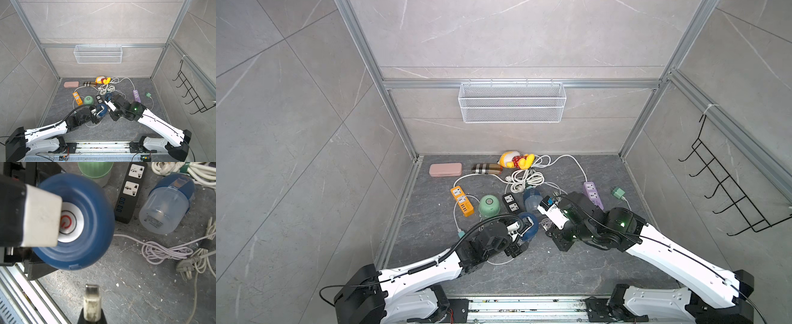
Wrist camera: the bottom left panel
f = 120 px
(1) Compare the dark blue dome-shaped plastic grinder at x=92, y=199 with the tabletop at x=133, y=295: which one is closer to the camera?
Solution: The dark blue dome-shaped plastic grinder
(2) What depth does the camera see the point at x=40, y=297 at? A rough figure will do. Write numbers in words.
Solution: Thirty-one centimetres
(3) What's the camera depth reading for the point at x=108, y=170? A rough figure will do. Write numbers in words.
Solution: Twenty-nine centimetres
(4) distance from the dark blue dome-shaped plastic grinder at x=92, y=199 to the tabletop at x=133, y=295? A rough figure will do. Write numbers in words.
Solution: Twenty-eight centimetres
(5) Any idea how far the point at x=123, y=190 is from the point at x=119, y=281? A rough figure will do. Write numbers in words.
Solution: Twenty-three centimetres
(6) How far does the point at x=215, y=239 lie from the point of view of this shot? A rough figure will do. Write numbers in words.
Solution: Thirty-four centimetres
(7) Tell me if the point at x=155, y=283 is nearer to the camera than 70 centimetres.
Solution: Yes
